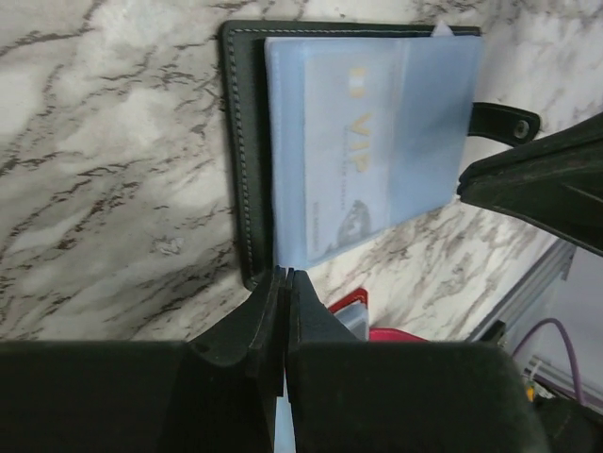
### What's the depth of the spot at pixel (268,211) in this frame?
14.9 cm

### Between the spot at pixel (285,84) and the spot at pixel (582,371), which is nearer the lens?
The spot at pixel (285,84)

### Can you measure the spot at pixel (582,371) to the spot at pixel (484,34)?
67.8 cm

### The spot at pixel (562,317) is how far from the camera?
62.7 cm

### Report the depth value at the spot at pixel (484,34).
21.4 cm

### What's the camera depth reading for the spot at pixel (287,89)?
12.9 cm

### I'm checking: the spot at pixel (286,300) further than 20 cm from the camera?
Nope

